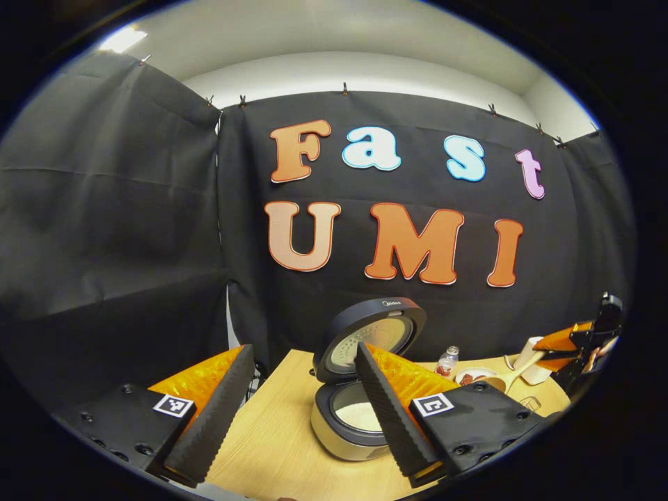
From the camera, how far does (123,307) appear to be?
0.388 m

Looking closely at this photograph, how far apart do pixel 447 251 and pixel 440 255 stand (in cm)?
3.5

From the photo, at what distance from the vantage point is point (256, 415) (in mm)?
421

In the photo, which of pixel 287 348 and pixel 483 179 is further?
pixel 287 348

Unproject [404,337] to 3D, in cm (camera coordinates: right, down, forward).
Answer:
(16.7, 22.1, 45.3)

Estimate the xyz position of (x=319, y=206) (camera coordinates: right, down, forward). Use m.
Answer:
(-0.052, -0.194, 0.843)

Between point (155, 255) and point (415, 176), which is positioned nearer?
point (155, 255)

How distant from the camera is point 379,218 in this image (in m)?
0.806

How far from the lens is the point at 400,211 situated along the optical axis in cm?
79.5

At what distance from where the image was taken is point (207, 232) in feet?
2.667

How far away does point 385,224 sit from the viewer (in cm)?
80.4

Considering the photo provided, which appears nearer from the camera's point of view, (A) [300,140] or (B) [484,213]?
(B) [484,213]

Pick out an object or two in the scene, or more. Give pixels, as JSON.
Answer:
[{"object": "wooden spoon", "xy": [520, 370]}, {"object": "table", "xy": [273, 445]}]

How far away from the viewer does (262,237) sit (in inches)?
36.35

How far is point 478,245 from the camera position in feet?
2.473

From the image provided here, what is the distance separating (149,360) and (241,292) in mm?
557

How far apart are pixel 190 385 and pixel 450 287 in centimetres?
88.5

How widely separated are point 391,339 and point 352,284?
41.1 cm
